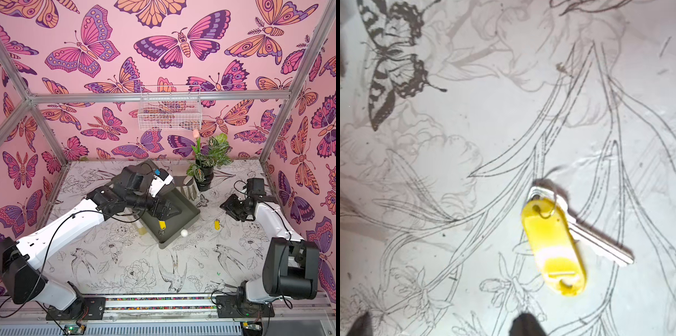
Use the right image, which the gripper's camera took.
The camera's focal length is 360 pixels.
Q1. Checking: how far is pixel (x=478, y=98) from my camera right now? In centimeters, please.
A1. 19.2 cm.

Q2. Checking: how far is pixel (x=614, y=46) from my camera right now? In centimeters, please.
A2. 15.8 cm.

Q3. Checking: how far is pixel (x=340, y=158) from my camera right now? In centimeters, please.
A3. 25.5 cm.

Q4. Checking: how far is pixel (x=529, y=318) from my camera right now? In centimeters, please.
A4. 9.7 cm.

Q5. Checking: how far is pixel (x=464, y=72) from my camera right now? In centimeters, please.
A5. 19.1 cm.

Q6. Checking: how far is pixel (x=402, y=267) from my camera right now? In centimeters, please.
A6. 25.6 cm.

